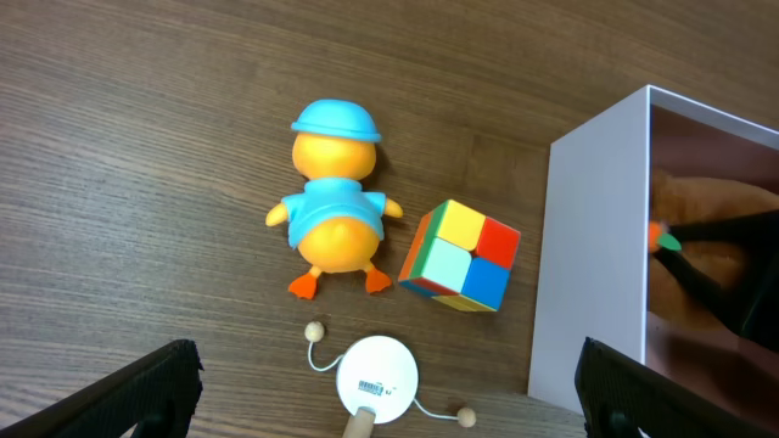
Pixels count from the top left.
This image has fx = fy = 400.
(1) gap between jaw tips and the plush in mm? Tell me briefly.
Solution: Estimated at 264 mm.
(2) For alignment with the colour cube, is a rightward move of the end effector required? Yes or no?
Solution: Yes
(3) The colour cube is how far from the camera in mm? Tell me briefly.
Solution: Looks like 221 mm.
